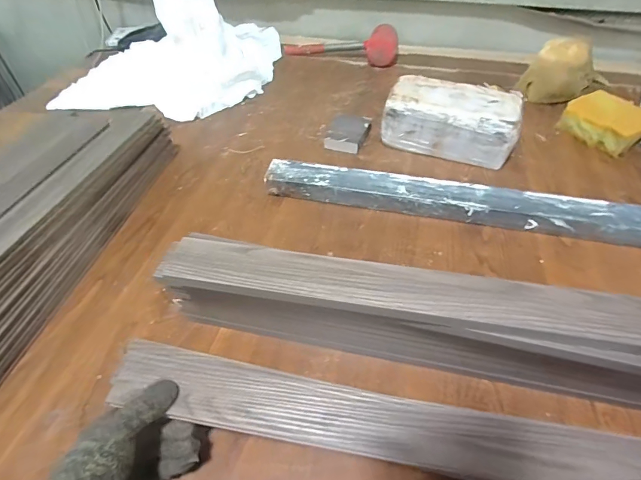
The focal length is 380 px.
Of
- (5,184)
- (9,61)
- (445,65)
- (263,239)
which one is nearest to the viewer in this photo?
(263,239)

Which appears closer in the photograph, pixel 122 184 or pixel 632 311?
pixel 632 311

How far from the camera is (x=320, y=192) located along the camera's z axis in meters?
0.628

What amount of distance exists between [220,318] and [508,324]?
1.049ft

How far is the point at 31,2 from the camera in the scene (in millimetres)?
1280

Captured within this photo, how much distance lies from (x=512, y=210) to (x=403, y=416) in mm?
382

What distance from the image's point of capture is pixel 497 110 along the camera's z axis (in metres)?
0.653

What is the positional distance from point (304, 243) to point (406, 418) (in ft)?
1.011

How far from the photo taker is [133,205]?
636mm

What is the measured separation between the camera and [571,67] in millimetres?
830

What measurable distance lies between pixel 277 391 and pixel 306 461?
3.58 inches

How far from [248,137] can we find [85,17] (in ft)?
3.103

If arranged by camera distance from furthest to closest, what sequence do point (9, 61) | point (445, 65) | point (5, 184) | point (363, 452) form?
1. point (9, 61)
2. point (445, 65)
3. point (5, 184)
4. point (363, 452)

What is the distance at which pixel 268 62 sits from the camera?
100.0 centimetres

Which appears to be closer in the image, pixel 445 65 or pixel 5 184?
pixel 5 184

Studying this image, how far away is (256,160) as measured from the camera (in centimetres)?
74.1

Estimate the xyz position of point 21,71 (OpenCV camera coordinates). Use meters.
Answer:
(-1.242, -0.699, 1.573)

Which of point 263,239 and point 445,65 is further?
point 445,65

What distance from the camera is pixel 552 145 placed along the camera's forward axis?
2.497 ft

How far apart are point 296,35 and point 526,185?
0.876 m

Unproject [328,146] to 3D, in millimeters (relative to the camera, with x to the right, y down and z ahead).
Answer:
(16, -184, 745)

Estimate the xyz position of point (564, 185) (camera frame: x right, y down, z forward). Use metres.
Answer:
(0.429, -0.096, 0.667)

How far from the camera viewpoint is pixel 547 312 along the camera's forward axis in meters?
0.339
